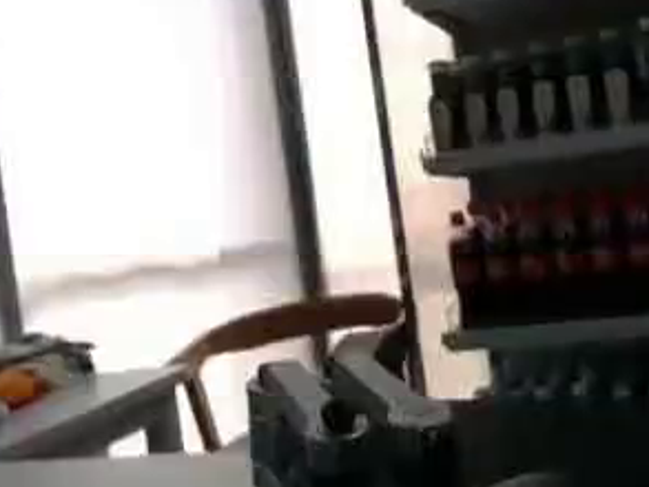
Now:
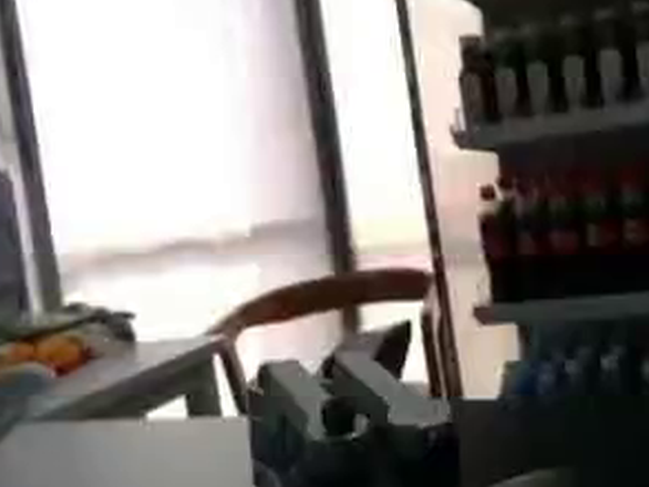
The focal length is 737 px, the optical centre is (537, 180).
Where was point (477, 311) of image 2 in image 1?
[445, 338]
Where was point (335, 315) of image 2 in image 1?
[304, 342]
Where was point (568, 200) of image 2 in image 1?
[537, 226]
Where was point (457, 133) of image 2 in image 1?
[426, 159]
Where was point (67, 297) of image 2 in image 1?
[26, 326]
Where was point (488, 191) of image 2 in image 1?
[458, 217]
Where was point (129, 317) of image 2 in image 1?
[89, 348]
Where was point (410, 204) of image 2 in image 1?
[380, 230]
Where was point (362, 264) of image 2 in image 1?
[331, 290]
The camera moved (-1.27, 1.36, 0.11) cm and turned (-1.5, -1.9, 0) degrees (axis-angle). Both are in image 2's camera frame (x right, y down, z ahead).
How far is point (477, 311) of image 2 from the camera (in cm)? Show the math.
In image 1: (445, 338)
Lens distortion: small
Without the rotation = (445, 338) rotated by (1.5, 1.9, 0) degrees = (470, 317)
Disparity in x = 470 - 477 = -7 px, too small to triangulate
Estimated depth ≈ 149.6 cm
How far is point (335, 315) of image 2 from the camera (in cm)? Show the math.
In image 1: (304, 342)
Lens distortion: small
Without the rotation = (304, 342) rotated by (1.5, 1.9, 0) degrees = (332, 320)
Disparity in y = 320 - 315 = 5 px, too small to triangulate
Estimated depth ≈ 229.1 cm
